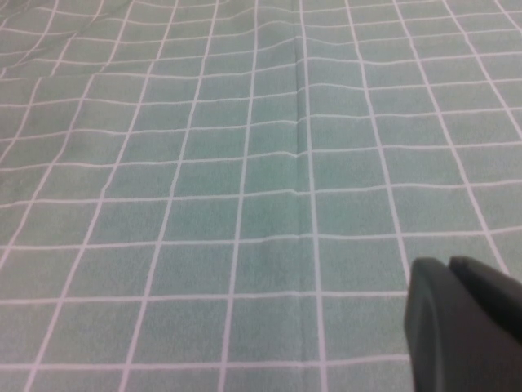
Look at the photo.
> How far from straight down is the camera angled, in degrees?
47°
